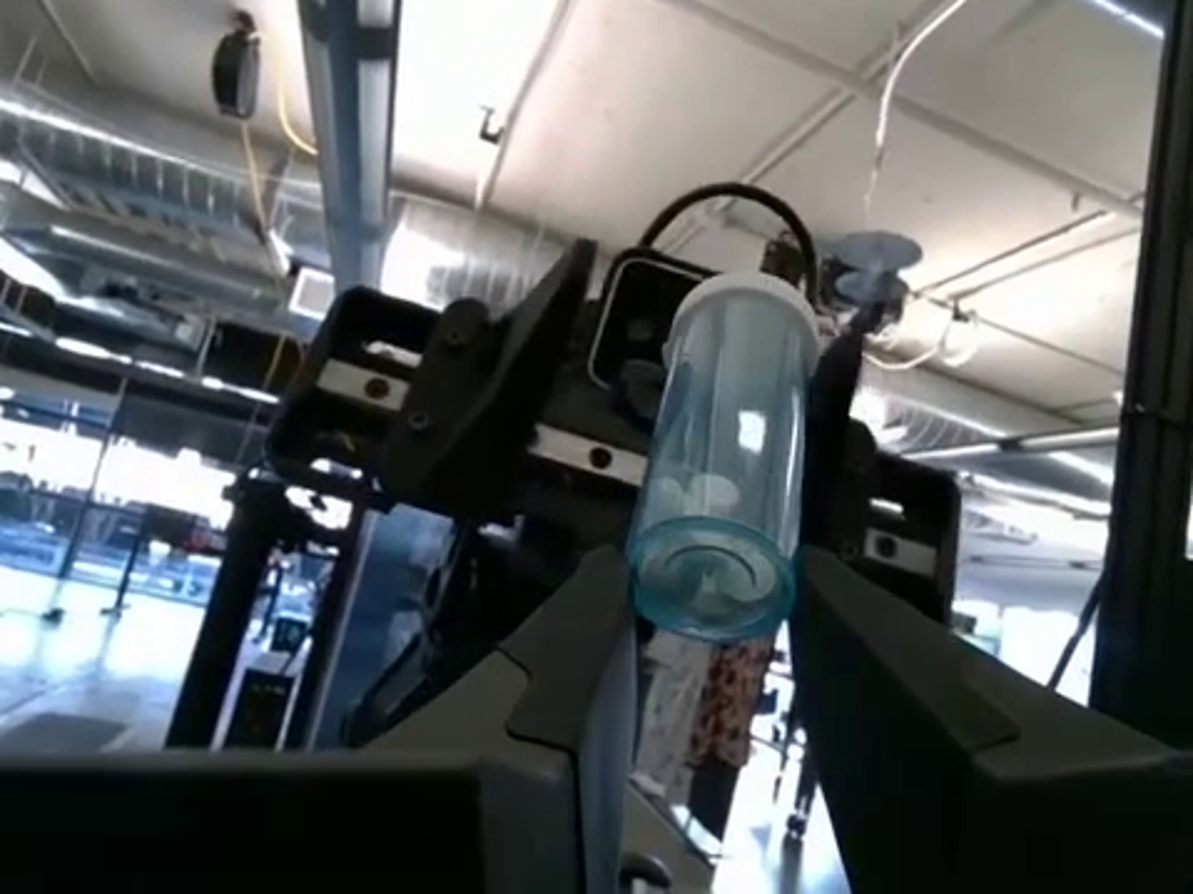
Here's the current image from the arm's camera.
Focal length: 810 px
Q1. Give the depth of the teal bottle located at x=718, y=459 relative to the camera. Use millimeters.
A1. approx. 108 mm

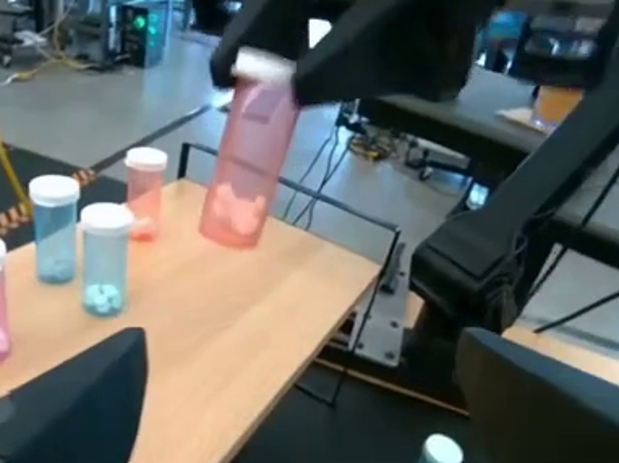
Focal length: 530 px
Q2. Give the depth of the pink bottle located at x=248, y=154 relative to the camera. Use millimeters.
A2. approx. 180 mm

